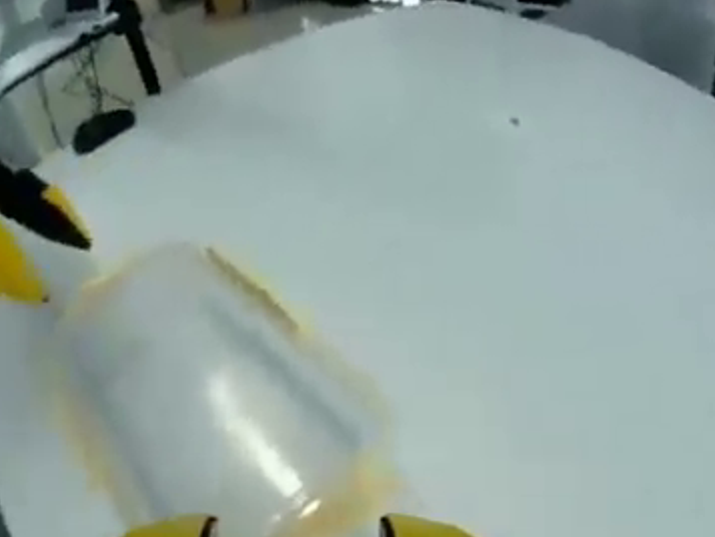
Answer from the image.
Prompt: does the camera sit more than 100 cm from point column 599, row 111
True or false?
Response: false

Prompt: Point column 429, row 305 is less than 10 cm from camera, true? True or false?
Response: false

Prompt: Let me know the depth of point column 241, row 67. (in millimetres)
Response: 642 mm

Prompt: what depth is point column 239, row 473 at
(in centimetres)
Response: 19.8 cm

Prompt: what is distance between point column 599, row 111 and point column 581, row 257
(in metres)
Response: 0.324 m

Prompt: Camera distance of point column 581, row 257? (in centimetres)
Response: 29.7 cm

